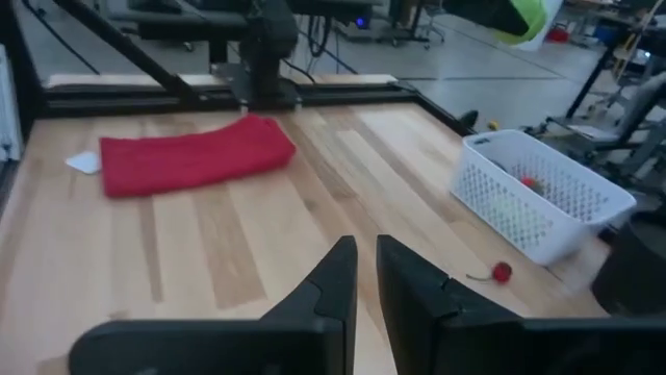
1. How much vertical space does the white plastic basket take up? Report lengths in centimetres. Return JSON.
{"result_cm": 8.3}
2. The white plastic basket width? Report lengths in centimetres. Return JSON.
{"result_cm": 18.1}
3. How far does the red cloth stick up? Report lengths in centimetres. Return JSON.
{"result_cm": 3.4}
